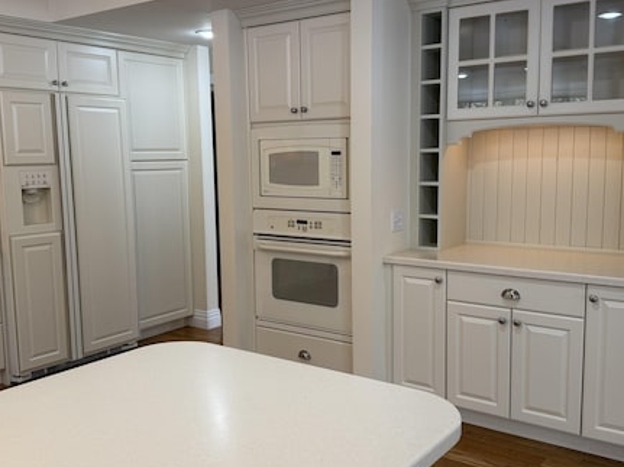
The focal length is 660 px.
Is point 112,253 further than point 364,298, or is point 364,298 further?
point 112,253

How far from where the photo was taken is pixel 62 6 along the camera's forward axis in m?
3.78

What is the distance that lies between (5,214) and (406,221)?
2284 millimetres

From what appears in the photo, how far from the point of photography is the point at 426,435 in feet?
3.89

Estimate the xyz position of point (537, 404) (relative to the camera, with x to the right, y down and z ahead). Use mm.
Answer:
(1027, 777, 2996)

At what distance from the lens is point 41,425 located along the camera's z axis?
126 centimetres

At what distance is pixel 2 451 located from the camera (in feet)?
3.80

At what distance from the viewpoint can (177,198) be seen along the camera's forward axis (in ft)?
15.8

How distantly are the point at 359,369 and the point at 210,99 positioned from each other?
263 cm

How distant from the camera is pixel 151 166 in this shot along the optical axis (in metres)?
4.59

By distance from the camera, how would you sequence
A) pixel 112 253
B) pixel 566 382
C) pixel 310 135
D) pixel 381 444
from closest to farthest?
pixel 381 444
pixel 566 382
pixel 310 135
pixel 112 253

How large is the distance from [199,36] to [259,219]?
1.47 m

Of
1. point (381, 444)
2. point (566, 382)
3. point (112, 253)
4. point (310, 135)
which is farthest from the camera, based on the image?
point (112, 253)

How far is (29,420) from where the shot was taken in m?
1.29

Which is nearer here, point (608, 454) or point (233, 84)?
point (608, 454)

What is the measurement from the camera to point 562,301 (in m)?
2.87

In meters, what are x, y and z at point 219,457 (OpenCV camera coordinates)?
(-0.16, 0.38, 1.12)

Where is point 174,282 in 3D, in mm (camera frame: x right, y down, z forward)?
(-1018, 364, 4868)

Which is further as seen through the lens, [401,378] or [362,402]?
[401,378]

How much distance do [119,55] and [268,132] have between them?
1367mm

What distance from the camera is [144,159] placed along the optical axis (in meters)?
4.53

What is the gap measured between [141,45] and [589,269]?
3173 mm

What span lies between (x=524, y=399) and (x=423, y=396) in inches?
73.7
